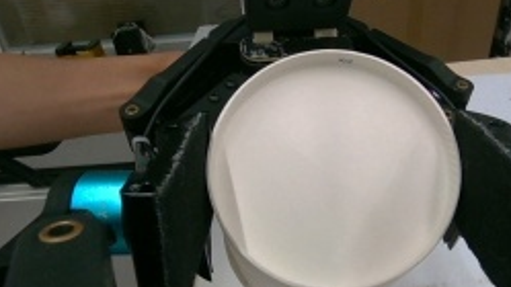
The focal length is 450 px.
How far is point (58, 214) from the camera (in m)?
0.076
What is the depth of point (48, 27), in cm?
246.3
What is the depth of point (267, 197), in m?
0.098
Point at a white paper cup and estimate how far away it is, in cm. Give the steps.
Location: (335, 175)
Endpoints: (244, 84), (407, 271)
Size in pixels = √((407 − 244)² + (271 − 84)²) = 248 px
Real size ≈ 5.5 cm
Distance from the camera = focal length × real size / size in pixels = 450 × 5.5 / 248 = 10.0 cm
